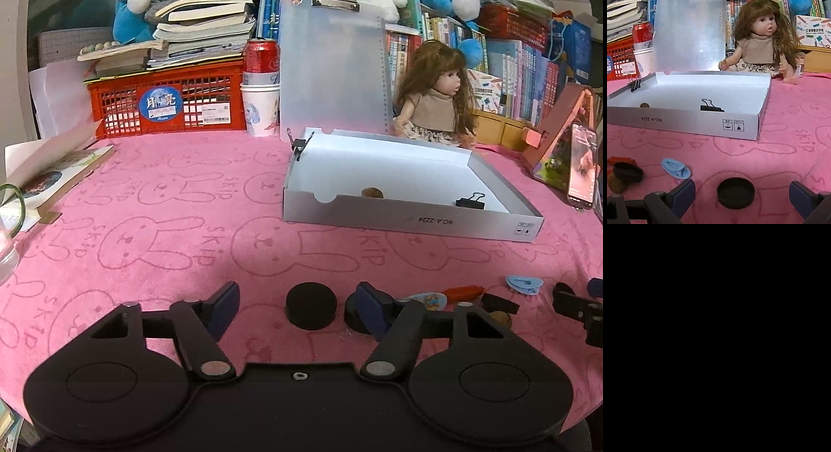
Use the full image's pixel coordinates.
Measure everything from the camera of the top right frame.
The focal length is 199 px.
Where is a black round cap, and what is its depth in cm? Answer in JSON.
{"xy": [736, 192], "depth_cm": 17.1}
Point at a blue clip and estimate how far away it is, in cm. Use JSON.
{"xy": [676, 168], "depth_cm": 19.0}
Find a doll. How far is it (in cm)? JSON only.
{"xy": [762, 43], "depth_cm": 48.1}
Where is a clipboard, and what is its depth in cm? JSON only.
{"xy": [690, 32], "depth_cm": 51.9}
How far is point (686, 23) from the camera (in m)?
0.512
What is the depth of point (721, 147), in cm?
23.8
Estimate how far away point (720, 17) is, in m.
0.510
